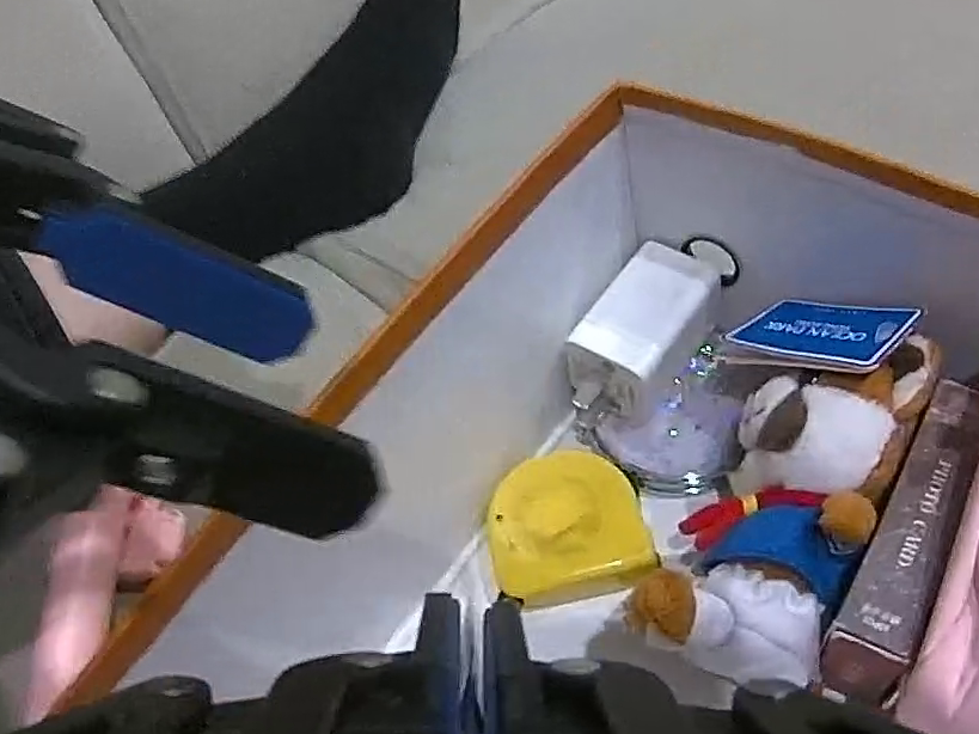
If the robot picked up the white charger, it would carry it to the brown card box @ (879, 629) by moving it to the right in the frame.
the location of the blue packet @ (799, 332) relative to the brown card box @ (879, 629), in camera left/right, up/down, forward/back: 0.7 centimetres to the left, 8.4 centimetres up and 5.0 centimetres forward
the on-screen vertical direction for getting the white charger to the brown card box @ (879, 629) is down
